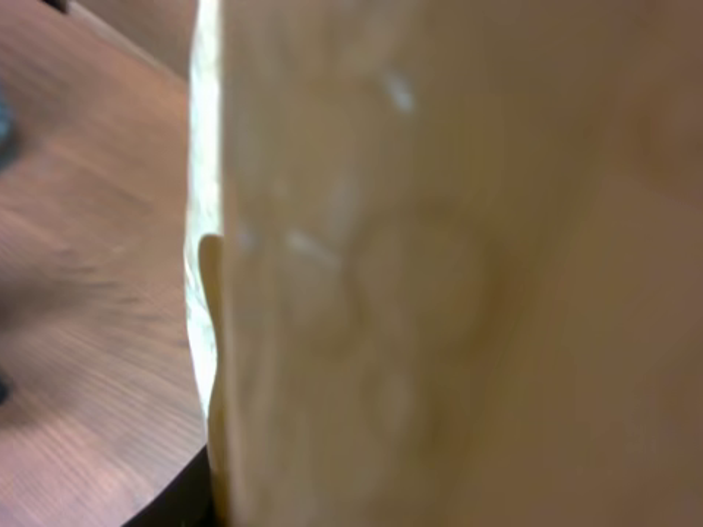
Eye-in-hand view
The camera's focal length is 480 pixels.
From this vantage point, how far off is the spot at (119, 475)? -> The spot at (119, 475) has a depth from the camera of 0.396 m.
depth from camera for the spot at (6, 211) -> Along the camera's viewing axis, the spot at (6, 211) is 0.508 m out.
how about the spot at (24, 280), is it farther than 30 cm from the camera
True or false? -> true
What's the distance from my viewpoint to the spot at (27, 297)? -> The distance from the camera to the spot at (27, 297) is 0.463 m.
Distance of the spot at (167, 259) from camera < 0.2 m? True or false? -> false
